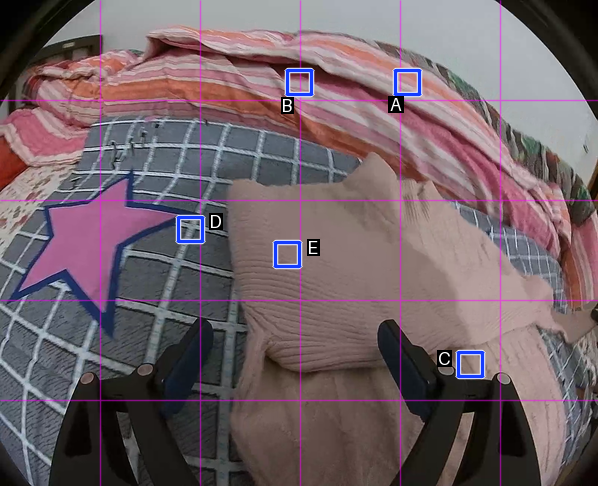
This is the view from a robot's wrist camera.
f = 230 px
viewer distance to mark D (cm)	16.5
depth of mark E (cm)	13.7
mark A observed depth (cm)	22.4
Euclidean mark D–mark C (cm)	24.6
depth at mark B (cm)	23.7
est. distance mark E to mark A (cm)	30.9
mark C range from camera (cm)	12.7
